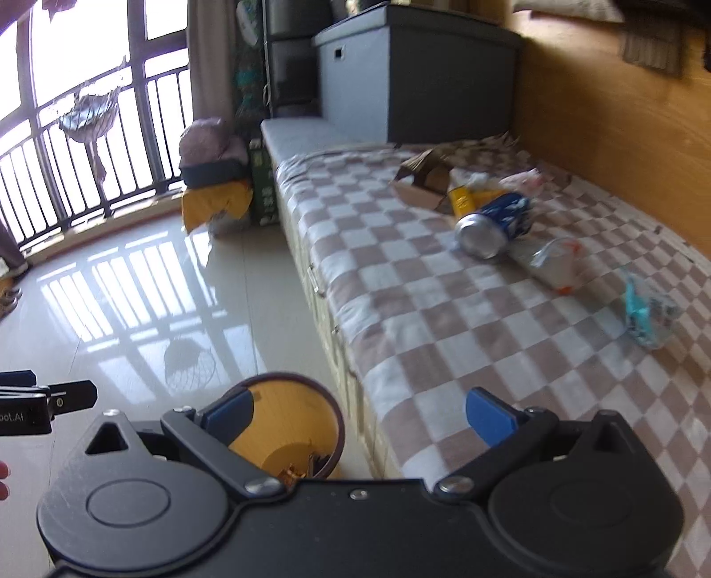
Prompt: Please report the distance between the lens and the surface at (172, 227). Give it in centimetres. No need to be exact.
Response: 167 centimetres.

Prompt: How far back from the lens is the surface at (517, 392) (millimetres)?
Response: 235 millimetres.

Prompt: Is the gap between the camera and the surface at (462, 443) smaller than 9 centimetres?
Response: No.

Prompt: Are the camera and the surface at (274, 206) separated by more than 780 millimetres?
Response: Yes.

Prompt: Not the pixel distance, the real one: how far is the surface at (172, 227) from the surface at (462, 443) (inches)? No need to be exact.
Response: 77 inches.

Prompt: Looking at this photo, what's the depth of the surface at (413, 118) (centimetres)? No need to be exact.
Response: 63 centimetres.

